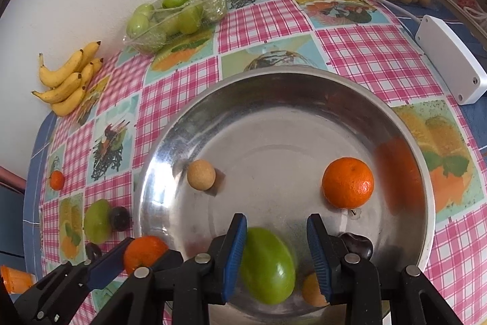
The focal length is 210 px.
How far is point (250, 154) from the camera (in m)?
0.180
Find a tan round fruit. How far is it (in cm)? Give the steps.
Pixel: (201, 172)
Endpoints: (201, 159), (201, 190)
Span in pixels = 190 − 159 = 31 px
Actual span ≈ 2.6 cm
Depth = focal length × actual span ÷ span in pixels = 210 × 2.6 ÷ 31 = 17.6 cm
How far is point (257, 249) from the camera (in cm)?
12.3
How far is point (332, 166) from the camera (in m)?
0.139
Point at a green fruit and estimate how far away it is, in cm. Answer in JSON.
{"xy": [267, 267], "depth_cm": 11.6}
